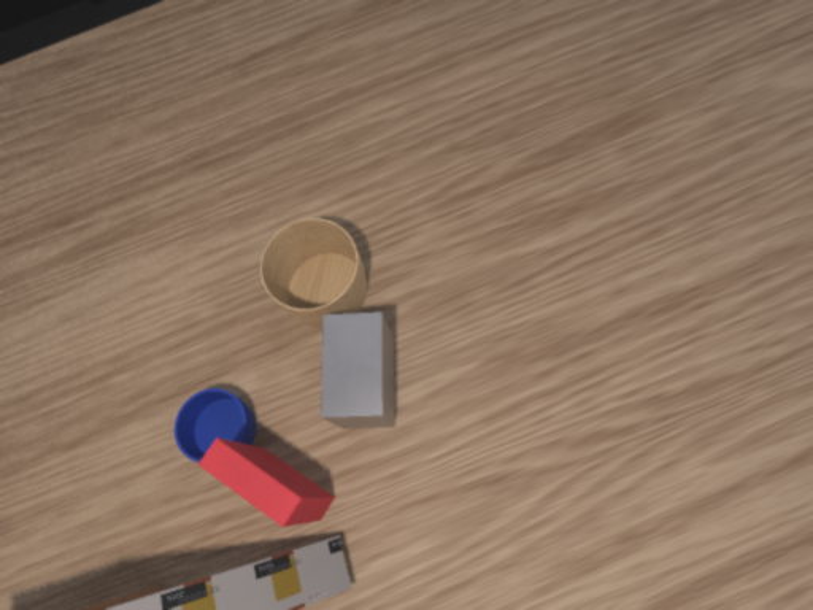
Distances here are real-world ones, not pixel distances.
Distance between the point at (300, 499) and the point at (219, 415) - 16.6 cm
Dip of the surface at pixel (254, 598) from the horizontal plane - 49°
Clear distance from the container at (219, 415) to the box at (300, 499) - 1.0 cm
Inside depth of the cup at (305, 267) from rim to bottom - 6.8 cm
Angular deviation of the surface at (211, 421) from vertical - 90°
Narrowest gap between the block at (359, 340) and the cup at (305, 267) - 1.1 cm
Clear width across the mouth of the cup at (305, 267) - 8.3 cm
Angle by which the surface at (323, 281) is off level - 0°
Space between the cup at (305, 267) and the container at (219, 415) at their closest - 8.6 cm
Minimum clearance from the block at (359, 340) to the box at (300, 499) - 5.2 cm
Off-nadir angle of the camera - 19°
